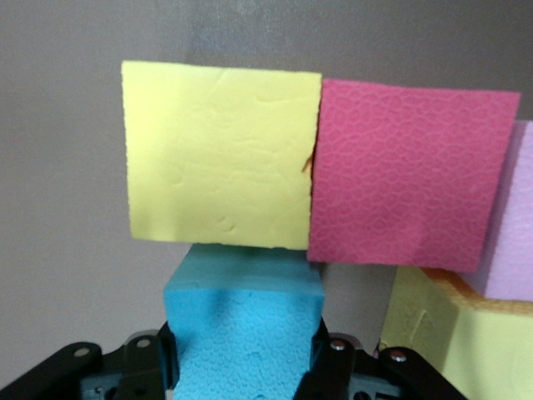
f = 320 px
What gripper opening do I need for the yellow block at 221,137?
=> 0.059 m.
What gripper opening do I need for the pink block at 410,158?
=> 0.059 m.
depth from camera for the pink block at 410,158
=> 0.102 m.
